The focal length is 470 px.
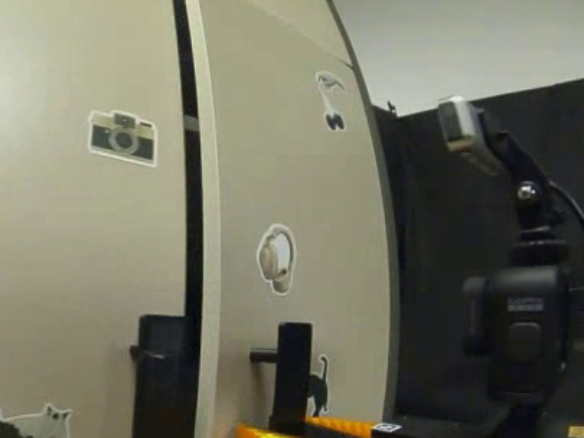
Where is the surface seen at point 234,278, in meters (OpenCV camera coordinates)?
(-0.035, 0.040, 0.274)

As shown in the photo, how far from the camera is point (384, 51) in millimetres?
1667

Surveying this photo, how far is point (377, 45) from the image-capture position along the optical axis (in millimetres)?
1691

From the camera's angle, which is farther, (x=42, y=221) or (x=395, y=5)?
(x=395, y=5)

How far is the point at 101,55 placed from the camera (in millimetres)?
297

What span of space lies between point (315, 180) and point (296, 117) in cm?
6.2

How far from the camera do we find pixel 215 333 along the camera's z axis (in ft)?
0.83

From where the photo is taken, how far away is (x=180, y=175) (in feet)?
1.03

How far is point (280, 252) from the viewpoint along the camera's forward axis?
31.8cm

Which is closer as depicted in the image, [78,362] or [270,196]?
[78,362]

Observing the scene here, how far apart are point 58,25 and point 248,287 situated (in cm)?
24.7

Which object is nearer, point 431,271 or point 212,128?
point 212,128

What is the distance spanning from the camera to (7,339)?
19.8 centimetres

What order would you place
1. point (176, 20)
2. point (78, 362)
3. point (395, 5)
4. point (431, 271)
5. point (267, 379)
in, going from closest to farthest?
point (78, 362)
point (267, 379)
point (176, 20)
point (431, 271)
point (395, 5)

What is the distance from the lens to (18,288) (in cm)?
20.9

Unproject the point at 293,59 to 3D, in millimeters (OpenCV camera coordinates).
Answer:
(15, -167, 419)

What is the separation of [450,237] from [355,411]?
1012 mm

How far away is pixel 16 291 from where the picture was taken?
0.683 feet

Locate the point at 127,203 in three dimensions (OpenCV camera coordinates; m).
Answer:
(-0.102, -0.012, 0.275)

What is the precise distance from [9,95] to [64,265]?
0.420ft

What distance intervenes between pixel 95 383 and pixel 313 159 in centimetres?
26.1

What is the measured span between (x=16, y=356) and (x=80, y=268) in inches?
2.71

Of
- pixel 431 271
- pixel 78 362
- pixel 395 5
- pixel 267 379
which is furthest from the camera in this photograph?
pixel 395 5
